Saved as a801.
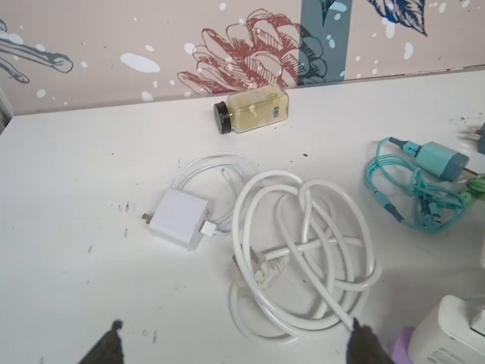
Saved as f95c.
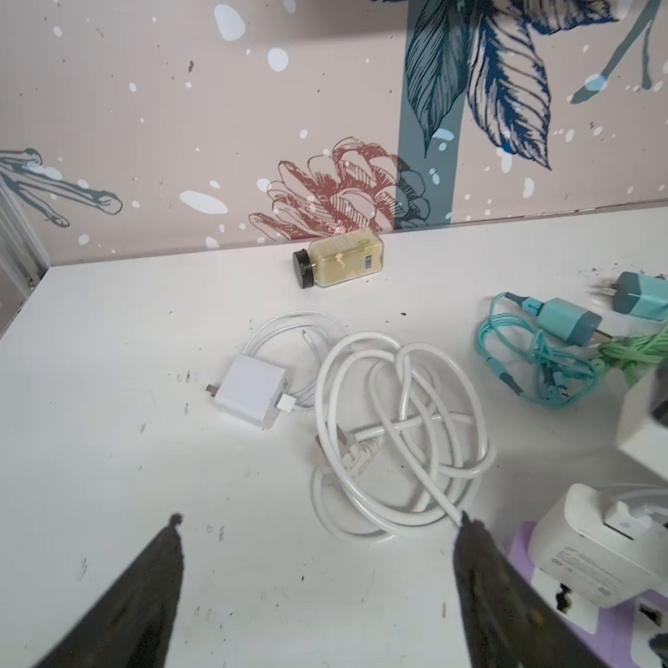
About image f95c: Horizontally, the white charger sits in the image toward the right.
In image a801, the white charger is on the right.
